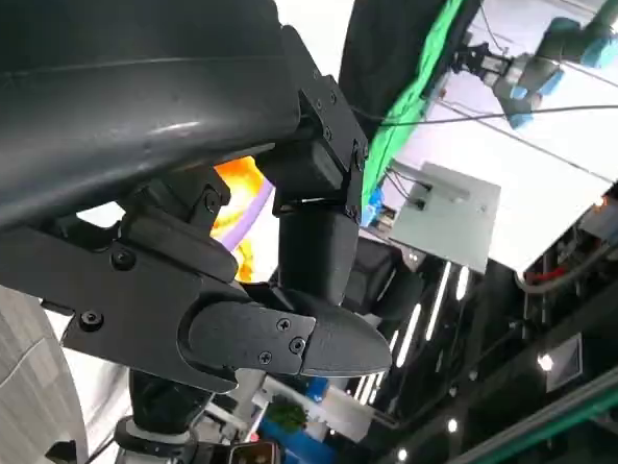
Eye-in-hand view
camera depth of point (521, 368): 330.0 cm
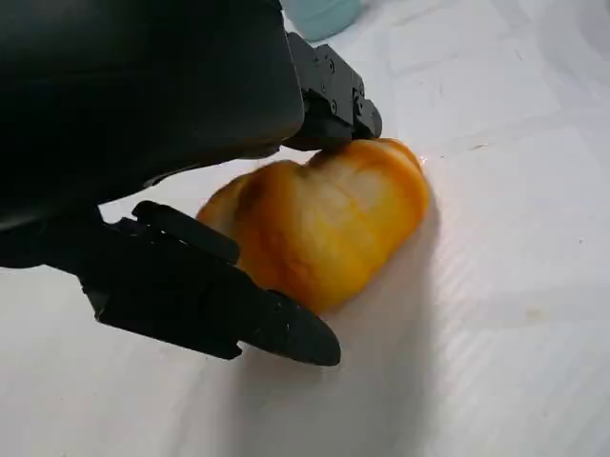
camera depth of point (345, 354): 14.3 cm
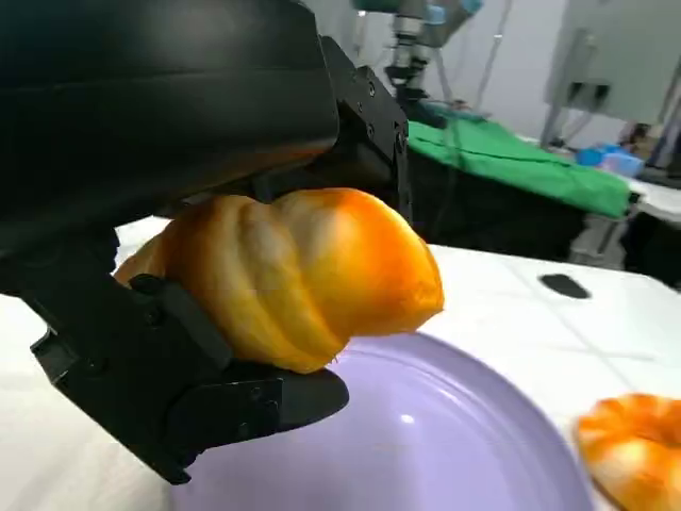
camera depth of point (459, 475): 22.6 cm
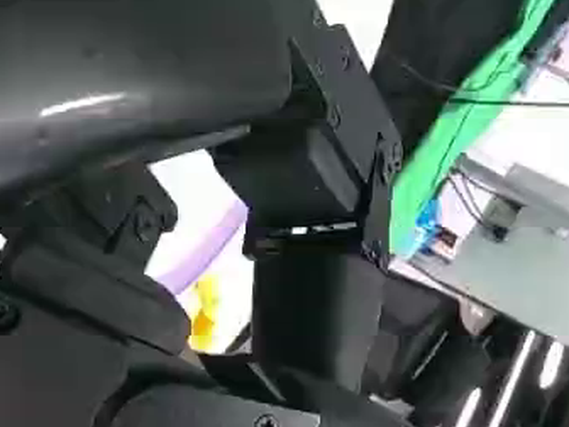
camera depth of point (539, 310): 138.6 cm
